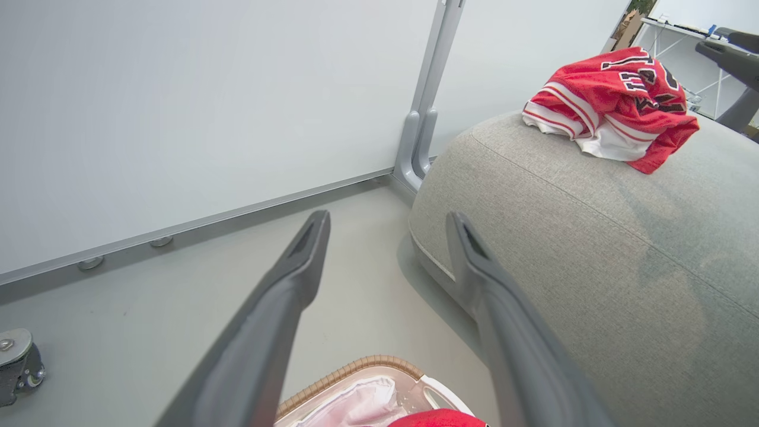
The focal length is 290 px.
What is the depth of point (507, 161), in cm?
39.6
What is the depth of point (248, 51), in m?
0.414
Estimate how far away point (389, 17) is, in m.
0.523
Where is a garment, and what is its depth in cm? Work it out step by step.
Location: (609, 101)
Opposite edges: (566, 66), (662, 163)
Size in the image = sqrt((662 - 566)^2 + (163 - 66)^2) = 136 px
Actual size: about 18.1 cm
Distance from the camera = focal length * actual size / size in the image = 290 * 18.1 / 136 = 38.6 cm
